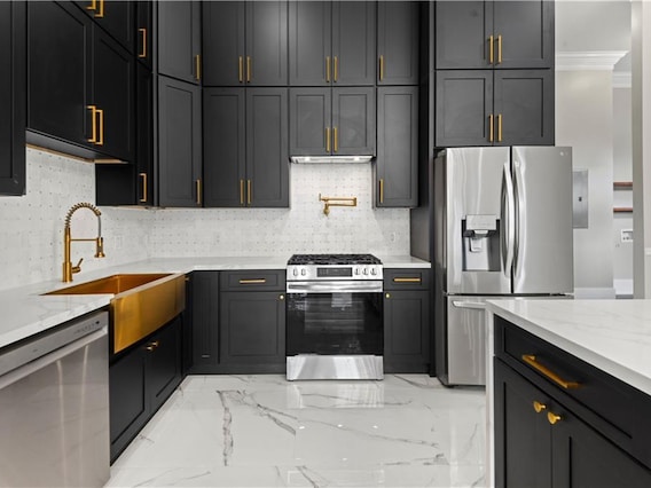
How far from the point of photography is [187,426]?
9.18 feet

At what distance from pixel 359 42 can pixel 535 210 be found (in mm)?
1968

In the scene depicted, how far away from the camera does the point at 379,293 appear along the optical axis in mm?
3678

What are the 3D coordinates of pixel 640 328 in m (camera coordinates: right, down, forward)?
(0.85, 0.23, 1.29)

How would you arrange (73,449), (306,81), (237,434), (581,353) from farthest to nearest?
(306,81) > (237,434) > (73,449) > (581,353)

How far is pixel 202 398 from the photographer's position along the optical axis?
3271 mm

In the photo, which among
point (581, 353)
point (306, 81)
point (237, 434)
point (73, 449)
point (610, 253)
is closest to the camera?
point (581, 353)

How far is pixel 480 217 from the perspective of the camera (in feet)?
11.1

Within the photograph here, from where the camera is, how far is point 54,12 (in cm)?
220

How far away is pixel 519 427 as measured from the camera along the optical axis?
4.93 feet

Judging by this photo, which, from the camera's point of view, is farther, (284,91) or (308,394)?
(284,91)

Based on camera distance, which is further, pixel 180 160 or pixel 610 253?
pixel 610 253

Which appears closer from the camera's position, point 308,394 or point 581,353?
point 581,353

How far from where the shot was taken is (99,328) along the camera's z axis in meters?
2.00

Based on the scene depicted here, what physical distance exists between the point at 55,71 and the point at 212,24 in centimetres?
204

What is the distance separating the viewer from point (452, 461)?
2.40 m

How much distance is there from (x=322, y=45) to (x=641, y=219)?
2.95m

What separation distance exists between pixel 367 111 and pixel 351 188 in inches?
28.9

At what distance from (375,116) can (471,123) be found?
0.78 metres

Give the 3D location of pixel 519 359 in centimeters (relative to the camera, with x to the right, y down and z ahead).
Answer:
(62, 37, 152)

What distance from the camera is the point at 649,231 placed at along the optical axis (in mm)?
3785

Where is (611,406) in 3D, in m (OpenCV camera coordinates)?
(0.62, 0.35, 1.04)

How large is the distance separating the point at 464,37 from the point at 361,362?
2646mm
